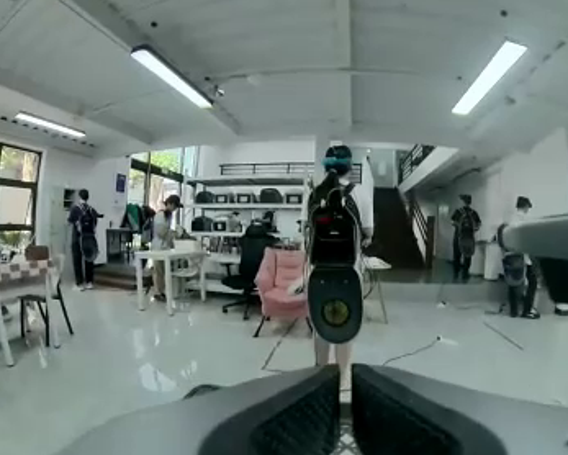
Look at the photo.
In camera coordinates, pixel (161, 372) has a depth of 1.79 m.
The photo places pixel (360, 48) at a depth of 2.12 m.
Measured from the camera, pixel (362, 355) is 1.95 m away.
